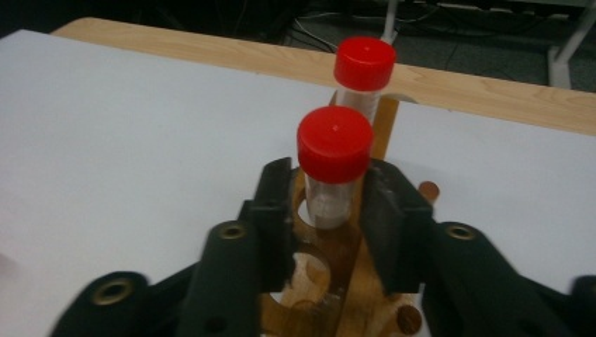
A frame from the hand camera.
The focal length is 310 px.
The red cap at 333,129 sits 0.068 m from the camera.
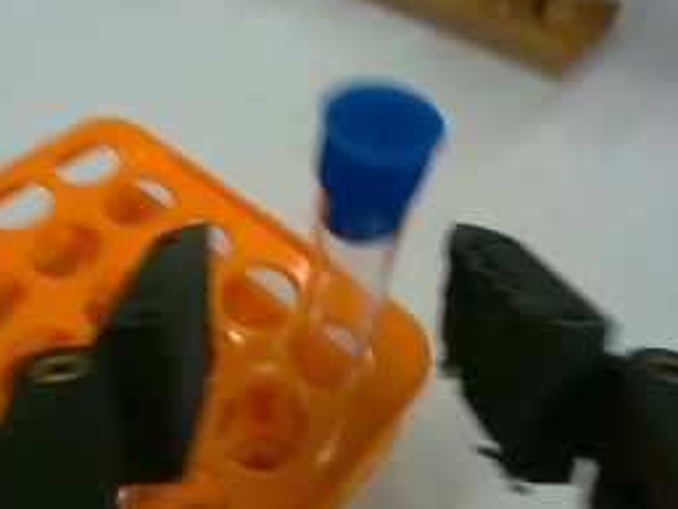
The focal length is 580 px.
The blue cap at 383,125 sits 0.075 m from the camera.
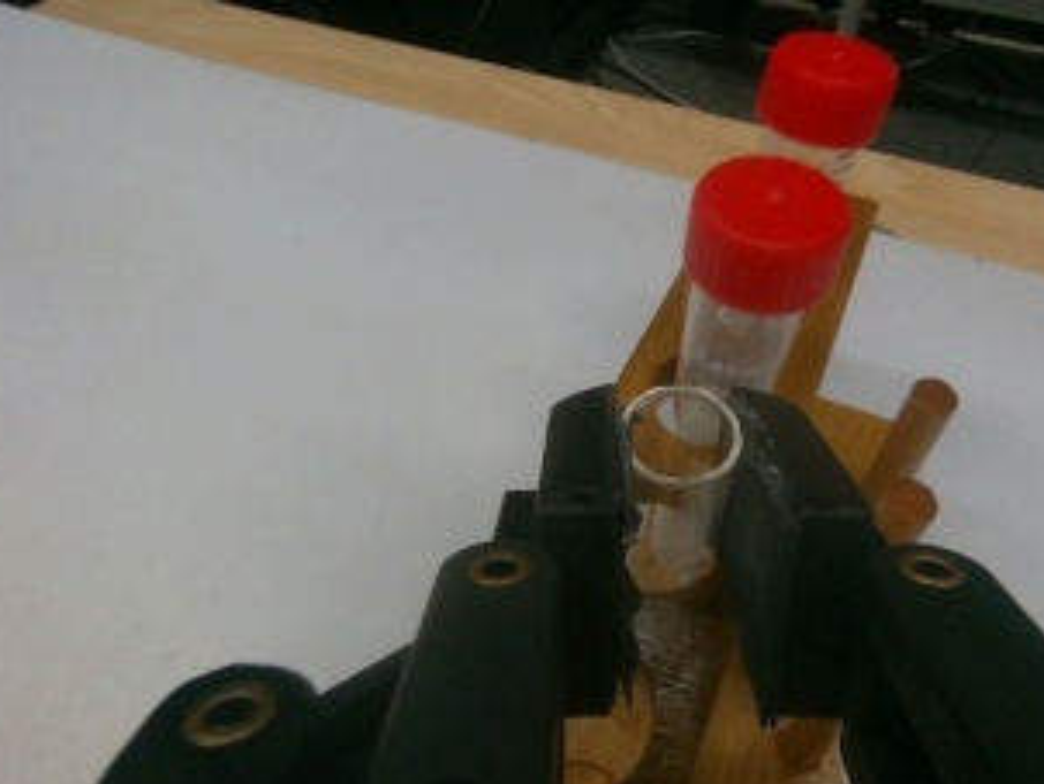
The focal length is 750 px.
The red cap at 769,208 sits 0.095 m from the camera.
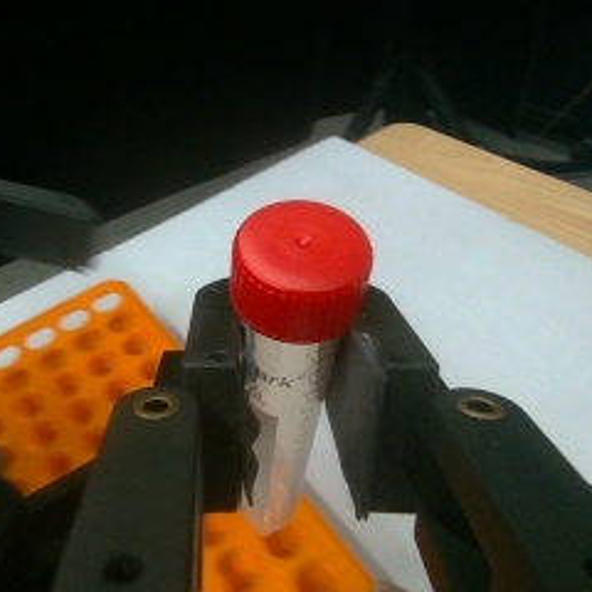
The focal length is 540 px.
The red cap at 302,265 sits 0.069 m from the camera.
